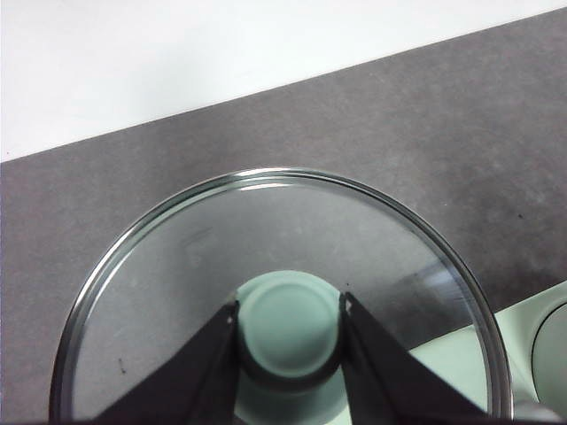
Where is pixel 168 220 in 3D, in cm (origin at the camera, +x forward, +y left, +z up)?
(16.6, 5.0, -0.3)

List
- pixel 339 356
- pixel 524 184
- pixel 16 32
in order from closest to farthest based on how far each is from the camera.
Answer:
pixel 339 356 < pixel 16 32 < pixel 524 184

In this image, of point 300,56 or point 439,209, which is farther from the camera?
point 300,56

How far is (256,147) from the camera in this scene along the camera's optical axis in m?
0.502

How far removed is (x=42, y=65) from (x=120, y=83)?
77mm

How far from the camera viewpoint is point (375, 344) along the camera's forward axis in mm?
89

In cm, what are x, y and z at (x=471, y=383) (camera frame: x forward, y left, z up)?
(22.1, -9.9, -9.4)

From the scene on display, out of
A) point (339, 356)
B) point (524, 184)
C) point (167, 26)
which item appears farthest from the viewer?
point (524, 184)

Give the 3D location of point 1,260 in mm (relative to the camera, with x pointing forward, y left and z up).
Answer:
(419, 300, -50)

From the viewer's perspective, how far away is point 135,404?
7.1cm

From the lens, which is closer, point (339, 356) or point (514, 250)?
point (339, 356)

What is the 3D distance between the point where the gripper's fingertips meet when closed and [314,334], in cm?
1.9

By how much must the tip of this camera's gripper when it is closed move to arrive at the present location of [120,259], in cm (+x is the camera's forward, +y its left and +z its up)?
(3.2, 6.6, 1.2)

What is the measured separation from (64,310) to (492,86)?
1.966 ft

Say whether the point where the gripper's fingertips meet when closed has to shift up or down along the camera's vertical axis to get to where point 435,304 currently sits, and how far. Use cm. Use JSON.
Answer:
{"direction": "down", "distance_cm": 6.0}

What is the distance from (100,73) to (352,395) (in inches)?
17.19

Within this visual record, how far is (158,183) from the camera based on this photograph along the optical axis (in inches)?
18.53

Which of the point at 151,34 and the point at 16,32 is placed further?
the point at 151,34

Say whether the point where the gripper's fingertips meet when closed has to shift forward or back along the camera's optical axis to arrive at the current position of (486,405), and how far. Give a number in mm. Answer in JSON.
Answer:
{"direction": "forward", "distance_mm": 20}

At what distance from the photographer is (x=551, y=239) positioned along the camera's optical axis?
1.494 ft

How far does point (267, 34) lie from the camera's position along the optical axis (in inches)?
18.68

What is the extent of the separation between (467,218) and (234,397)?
0.421 m

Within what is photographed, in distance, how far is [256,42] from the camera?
1.568 ft

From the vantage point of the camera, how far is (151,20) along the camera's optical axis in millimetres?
403

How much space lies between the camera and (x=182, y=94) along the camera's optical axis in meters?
0.499

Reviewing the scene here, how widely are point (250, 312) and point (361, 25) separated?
50.6 centimetres
